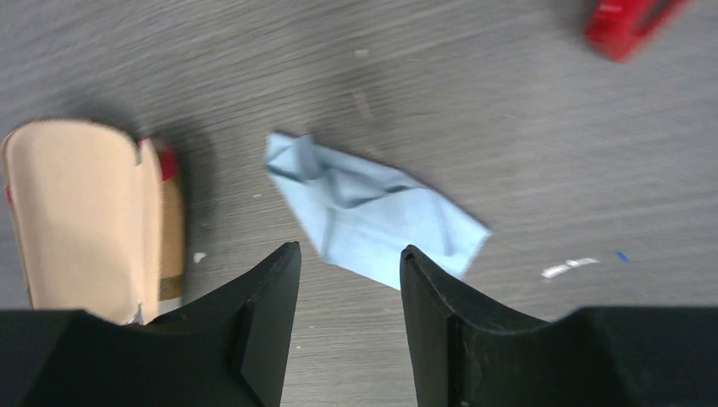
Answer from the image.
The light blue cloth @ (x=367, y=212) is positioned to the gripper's right.
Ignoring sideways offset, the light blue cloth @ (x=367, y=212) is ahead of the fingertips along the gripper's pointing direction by 45 mm.
